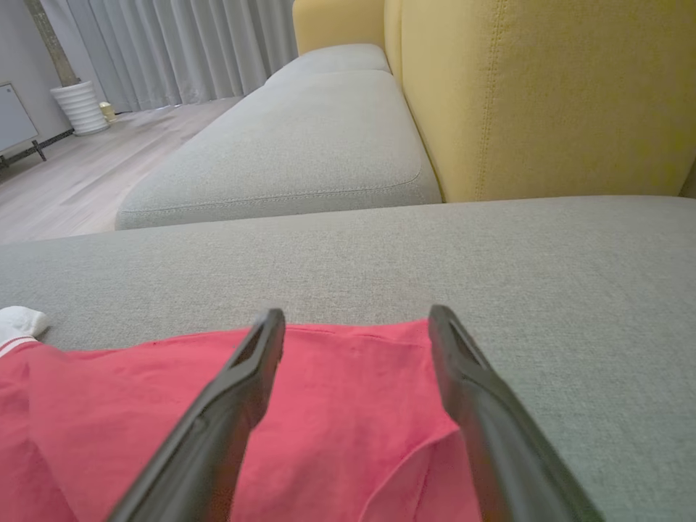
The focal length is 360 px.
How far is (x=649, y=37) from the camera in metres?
0.37

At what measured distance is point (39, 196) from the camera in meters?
1.82

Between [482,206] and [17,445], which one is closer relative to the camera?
[17,445]

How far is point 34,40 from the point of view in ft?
9.11

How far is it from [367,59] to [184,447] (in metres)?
1.92

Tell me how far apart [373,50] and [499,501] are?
2.33m

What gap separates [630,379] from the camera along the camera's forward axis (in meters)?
0.18

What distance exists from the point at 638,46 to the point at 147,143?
2.74 meters

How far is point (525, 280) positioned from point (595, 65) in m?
0.30

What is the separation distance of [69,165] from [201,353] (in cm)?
274.3

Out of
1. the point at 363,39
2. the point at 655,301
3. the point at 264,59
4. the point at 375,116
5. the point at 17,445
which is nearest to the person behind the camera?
the point at 17,445

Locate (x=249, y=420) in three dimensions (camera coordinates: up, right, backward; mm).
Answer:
(-36, -23, -78)

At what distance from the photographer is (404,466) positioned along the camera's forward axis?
0.12 metres

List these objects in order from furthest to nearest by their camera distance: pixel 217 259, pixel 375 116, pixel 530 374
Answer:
pixel 375 116 → pixel 217 259 → pixel 530 374

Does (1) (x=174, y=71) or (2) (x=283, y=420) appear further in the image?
(1) (x=174, y=71)

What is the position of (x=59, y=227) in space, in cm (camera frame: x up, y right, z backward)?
(13.8, -117.7, -144.7)

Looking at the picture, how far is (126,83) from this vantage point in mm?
3566

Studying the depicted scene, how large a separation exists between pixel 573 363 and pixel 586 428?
1.55 inches

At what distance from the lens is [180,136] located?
251.1 cm

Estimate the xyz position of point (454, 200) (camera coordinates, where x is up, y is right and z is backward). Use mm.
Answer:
(94, 166, -565)

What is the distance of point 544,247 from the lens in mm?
292

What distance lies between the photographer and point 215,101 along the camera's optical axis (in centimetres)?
353.5
